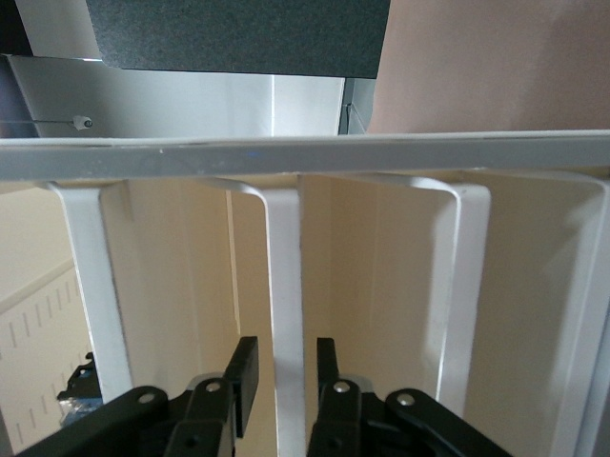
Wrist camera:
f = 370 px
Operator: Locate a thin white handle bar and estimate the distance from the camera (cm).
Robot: (286, 315), 12.6 cm
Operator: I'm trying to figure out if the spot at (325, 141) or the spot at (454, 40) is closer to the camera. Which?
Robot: The spot at (325, 141)
